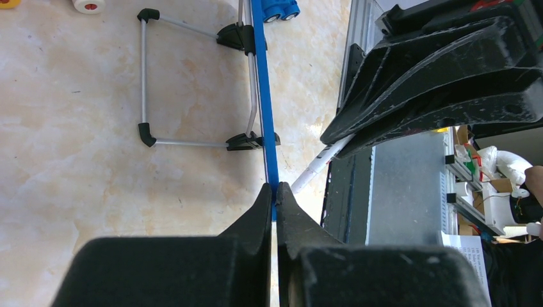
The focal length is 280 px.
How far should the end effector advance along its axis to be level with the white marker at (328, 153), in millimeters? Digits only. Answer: 52
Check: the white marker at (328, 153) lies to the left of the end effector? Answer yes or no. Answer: No
